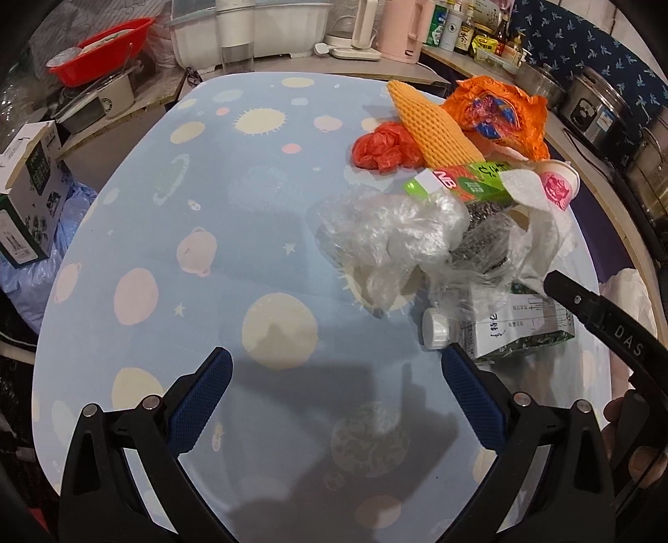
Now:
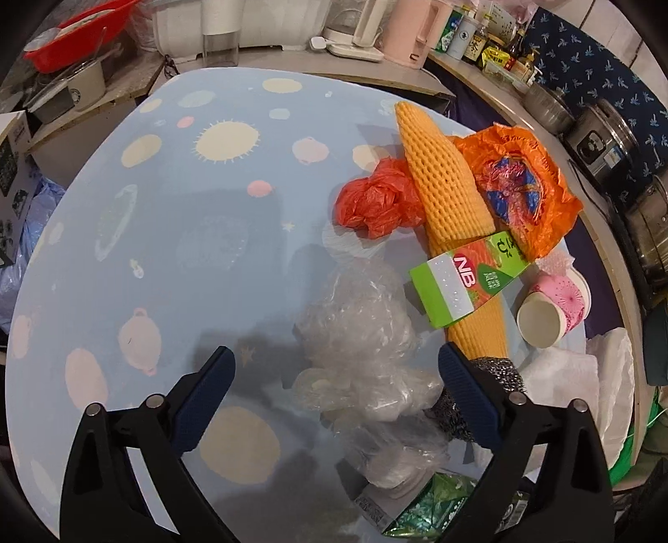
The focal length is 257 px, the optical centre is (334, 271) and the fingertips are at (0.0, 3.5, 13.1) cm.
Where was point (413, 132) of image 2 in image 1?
[403, 100]
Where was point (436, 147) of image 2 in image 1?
[422, 106]
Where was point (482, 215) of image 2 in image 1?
[470, 150]
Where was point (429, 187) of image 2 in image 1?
[420, 134]
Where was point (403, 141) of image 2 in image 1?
[397, 108]
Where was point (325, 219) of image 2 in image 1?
[344, 164]
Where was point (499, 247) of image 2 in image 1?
[481, 170]
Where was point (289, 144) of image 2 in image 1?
[310, 120]
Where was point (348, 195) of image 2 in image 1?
[360, 142]
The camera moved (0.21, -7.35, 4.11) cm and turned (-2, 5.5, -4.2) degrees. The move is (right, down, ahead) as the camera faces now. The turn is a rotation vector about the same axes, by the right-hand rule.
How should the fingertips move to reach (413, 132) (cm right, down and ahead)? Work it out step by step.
Same point in image 1: (403, 100)
Lens distortion: too large to triangulate
Depth ≈ 18.4 cm
Right of the camera ≈ 6.5 cm
Down from the camera ≈ -11.5 cm
Offset = (right, down, depth) - fingertips = (6.5, -11.5, 18.4) - (0.0, 3.5, 13.1) = (6.5, -15.0, 5.3) cm
If I closed now, would that point be between the fingertips? no
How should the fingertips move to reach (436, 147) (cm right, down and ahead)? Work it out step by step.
Same point in image 1: (422, 106)
Lens distortion: too large to triangulate
Depth ≈ 18.1 cm
Right of the camera ≈ 8.3 cm
Down from the camera ≈ -10.1 cm
Offset = (right, down, depth) - fingertips = (8.3, -10.1, 18.1) - (0.0, 3.5, 13.1) = (8.3, -13.6, 5.0) cm
If I closed now, would that point be between the fingertips? no
